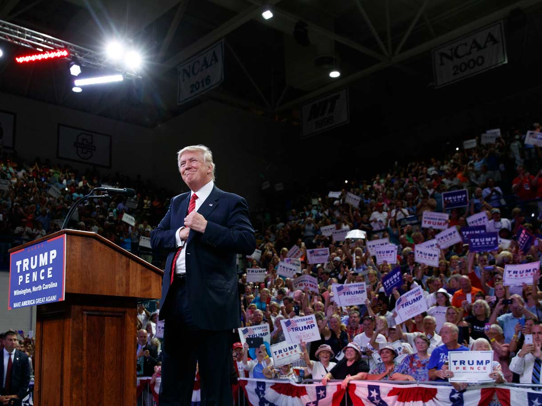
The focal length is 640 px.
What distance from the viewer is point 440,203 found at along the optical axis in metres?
13.6

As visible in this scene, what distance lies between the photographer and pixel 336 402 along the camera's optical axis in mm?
6815

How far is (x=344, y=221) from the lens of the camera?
1475 centimetres

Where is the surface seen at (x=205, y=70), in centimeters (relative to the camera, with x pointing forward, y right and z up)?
(1526, -158, 319)

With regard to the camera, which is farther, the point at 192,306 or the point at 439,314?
the point at 439,314

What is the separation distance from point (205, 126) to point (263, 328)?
14.0 meters

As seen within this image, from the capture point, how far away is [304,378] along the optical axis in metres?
7.49

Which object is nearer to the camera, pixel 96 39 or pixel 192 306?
pixel 192 306

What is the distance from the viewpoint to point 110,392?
2.94 m

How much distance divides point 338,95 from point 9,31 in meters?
8.47

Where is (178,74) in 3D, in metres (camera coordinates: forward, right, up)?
(18.22, -2.65, 3.68)

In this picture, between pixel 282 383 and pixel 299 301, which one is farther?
pixel 299 301

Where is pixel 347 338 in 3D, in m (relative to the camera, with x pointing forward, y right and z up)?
(8.15, 0.98, -1.74)

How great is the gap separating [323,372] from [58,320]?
5006 mm

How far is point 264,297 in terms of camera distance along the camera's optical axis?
11.1m

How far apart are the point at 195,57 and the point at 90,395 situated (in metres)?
13.8

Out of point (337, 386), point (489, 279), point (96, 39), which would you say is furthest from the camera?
point (96, 39)

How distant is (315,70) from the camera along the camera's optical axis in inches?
721

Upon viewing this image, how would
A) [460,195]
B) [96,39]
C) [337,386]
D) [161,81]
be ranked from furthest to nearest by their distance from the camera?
[161,81] > [96,39] > [460,195] > [337,386]

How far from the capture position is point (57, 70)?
21661mm

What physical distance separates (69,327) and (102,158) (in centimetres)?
2053

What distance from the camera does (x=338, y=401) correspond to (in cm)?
680

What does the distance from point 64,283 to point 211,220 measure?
70 centimetres
